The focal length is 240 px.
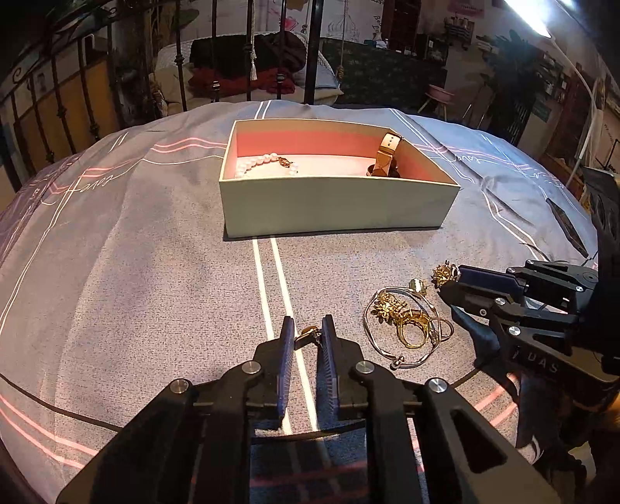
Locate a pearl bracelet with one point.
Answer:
(267,161)

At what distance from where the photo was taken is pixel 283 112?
1.215 feet

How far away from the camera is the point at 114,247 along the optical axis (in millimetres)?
152

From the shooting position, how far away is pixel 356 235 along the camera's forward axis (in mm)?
183

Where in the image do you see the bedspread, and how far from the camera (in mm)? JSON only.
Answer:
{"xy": [155, 271], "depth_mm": 141}

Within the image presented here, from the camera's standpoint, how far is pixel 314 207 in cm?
16.3

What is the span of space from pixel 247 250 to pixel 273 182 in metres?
0.05

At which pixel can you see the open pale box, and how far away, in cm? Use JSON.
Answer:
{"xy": [337, 209], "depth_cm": 16.9}

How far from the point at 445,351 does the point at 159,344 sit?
0.17 meters

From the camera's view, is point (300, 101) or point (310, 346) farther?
point (300, 101)

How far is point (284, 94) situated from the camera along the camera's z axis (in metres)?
1.07

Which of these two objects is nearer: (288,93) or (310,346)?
(310,346)

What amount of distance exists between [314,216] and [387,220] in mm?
63

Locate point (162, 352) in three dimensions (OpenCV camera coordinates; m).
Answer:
(-0.082, 0.050, 0.107)

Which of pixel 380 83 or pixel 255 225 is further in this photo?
pixel 380 83

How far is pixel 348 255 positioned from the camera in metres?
0.17

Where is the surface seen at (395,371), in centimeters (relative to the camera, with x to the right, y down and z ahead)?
(4.6, 6.0, 11.4)

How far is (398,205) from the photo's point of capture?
177 mm

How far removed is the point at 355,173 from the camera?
260 mm

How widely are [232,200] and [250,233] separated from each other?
3.2 cm
